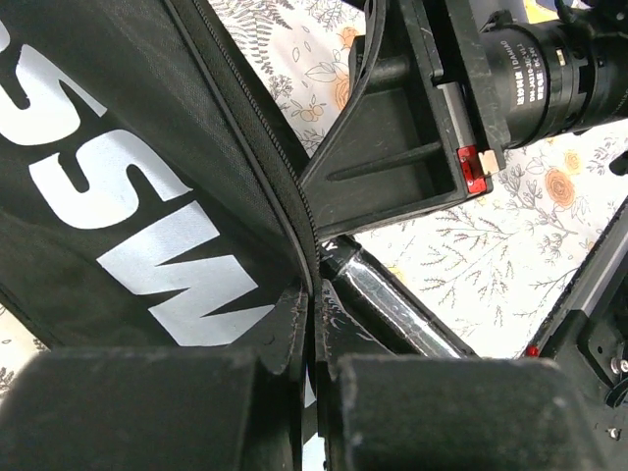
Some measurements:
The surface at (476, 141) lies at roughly 15.6 cm from the camera.
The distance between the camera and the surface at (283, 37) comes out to 28.0 cm.
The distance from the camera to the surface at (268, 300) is 20.8 cm.
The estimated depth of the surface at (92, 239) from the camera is 20.1 cm.
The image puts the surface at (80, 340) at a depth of 18.9 cm.
